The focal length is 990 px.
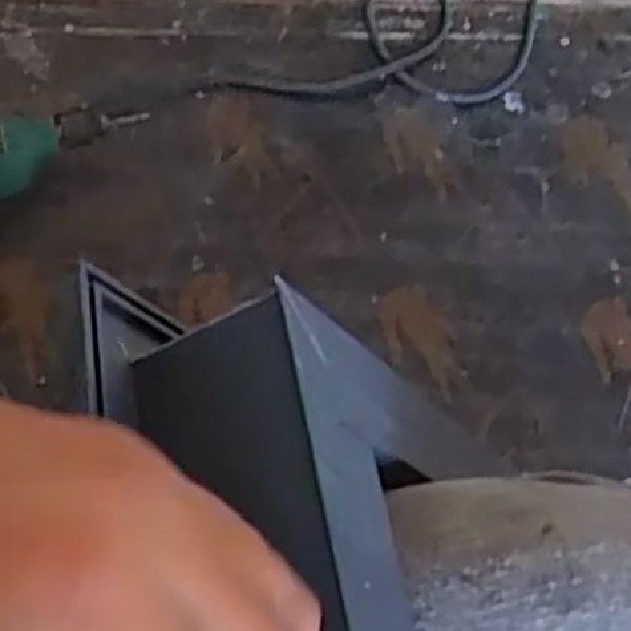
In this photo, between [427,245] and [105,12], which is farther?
[105,12]

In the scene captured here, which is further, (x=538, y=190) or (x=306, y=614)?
(x=538, y=190)

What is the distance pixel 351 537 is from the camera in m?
0.220

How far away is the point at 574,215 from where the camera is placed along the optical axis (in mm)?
872

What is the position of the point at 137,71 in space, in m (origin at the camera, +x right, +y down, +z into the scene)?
(-0.171, -0.234, 0.936)

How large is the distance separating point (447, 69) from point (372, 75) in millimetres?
73

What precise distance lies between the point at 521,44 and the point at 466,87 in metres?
0.080

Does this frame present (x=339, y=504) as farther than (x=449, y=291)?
No

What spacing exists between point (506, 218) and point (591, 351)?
0.457ft

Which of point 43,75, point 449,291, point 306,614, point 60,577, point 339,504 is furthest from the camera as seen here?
point 43,75

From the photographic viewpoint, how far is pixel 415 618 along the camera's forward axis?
9.15 inches

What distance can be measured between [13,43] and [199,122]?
0.219 meters

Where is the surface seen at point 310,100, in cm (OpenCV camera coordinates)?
(-0.5, -20.2, 92.7)

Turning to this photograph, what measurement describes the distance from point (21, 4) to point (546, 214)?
563 millimetres

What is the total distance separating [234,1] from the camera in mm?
987

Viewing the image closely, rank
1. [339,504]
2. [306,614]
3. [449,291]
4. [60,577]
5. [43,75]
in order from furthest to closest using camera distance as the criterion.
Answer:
[43,75], [449,291], [339,504], [306,614], [60,577]

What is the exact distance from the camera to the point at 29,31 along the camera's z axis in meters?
0.970

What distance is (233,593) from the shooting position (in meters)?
0.168

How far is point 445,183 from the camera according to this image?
0.873 m

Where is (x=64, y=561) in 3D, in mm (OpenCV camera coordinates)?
(-37, 37, 146)

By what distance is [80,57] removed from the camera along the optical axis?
3.065 feet

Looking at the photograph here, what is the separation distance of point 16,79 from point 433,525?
0.789 metres

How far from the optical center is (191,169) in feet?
2.881
